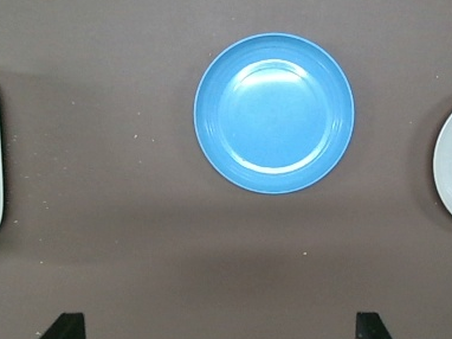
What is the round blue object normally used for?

Serving or eating food

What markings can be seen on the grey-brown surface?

Small pale specks are scattered across it.

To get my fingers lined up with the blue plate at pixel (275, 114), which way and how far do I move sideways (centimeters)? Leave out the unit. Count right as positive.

4.0

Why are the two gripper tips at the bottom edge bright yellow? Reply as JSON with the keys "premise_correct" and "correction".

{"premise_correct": false, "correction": "The two gripper tips at the bottom edge are black, not bright yellow."}

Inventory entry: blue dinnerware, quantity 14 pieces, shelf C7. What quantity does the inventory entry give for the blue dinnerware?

The entry gives a quantity of 14 pieces.

